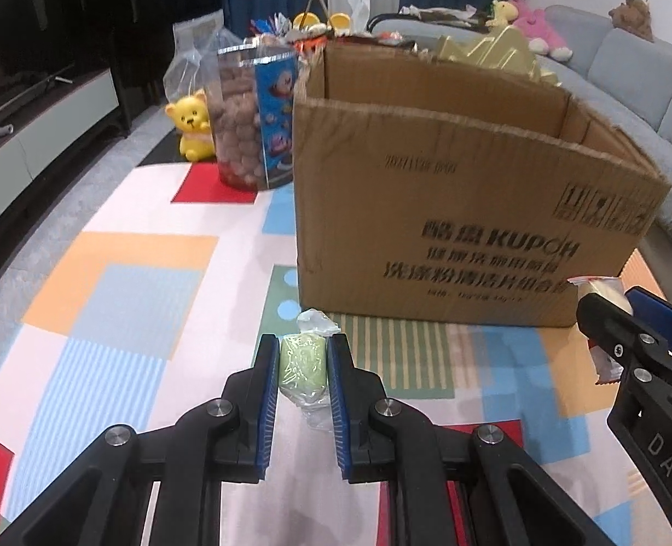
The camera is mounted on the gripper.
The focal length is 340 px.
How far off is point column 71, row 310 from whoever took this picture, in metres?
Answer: 0.224m.
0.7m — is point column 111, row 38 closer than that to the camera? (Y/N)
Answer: N.
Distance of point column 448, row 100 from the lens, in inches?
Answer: 9.7in.
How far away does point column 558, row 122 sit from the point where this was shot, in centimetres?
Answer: 23.9cm.
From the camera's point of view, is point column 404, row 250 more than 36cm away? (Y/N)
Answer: N.
